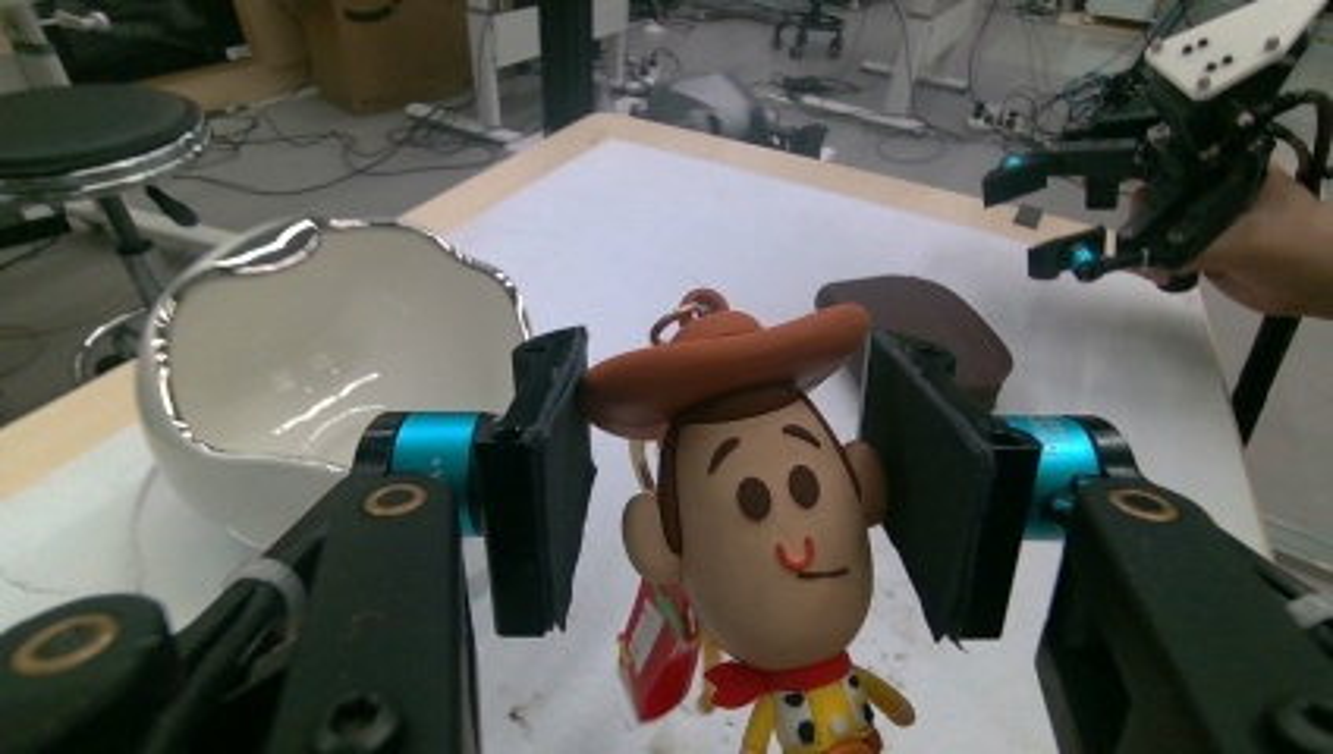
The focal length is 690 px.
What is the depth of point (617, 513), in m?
0.30
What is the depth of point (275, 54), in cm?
236.3
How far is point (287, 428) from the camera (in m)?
0.28
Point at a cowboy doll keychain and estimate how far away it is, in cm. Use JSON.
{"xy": [762, 507], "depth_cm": 8.3}
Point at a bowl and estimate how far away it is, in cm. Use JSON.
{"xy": [334, 322], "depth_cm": 29.0}
